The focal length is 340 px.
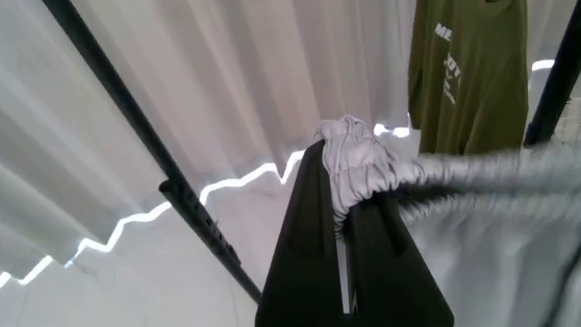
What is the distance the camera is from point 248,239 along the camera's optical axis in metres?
1.287

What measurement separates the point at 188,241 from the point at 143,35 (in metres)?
0.761

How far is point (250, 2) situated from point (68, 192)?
3.104 feet

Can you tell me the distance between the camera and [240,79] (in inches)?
46.82

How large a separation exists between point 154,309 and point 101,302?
0.743 ft

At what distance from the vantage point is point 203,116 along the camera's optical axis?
1.249m

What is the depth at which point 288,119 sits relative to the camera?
1.373m

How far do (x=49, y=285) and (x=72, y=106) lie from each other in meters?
0.751

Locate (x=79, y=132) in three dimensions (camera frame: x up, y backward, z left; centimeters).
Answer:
(10.3, -113.8, 70.3)

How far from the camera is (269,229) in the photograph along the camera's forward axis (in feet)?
4.252

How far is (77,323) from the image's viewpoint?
1198 millimetres

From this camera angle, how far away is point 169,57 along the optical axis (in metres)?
1.079

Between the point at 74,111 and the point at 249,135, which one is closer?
the point at 74,111

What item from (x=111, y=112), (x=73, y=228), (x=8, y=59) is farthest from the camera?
(x=73, y=228)

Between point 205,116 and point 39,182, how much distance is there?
0.611 metres

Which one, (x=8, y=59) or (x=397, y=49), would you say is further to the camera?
(x=397, y=49)

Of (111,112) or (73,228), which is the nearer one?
(111,112)

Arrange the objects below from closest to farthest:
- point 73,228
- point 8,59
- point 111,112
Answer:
point 8,59 → point 111,112 → point 73,228

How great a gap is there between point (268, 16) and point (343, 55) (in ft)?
1.046

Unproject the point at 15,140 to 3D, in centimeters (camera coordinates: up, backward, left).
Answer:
(7.4, -108.3, 87.1)

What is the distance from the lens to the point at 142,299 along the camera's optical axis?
3.965ft

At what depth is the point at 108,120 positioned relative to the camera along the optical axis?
112.4cm

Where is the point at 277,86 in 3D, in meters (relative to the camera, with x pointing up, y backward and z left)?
(0.287, -1.262, 0.049)
